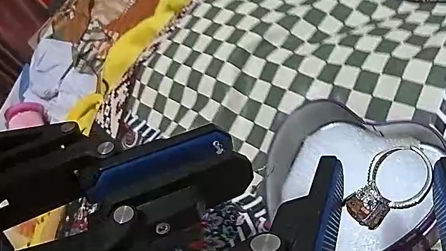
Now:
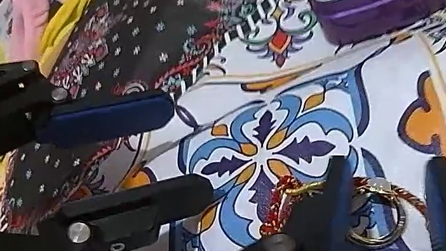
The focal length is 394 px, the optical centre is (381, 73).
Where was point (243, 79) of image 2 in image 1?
out of view
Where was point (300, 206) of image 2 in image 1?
on the gripper
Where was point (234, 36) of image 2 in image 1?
out of view
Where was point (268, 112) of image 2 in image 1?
out of view
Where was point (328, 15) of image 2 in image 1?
out of view
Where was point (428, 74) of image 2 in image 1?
out of view
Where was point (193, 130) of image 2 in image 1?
out of view
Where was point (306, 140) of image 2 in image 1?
out of view
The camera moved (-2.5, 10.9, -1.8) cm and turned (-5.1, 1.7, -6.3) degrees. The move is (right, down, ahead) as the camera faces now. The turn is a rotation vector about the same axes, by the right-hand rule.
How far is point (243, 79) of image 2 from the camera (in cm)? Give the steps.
Same point in image 1: out of view, so can't triangulate
Depth ≈ 20.0 cm
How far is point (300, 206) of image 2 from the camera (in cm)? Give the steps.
Same point in image 1: it moves with the camera, so can't triangulate
Depth ≈ 9.4 cm
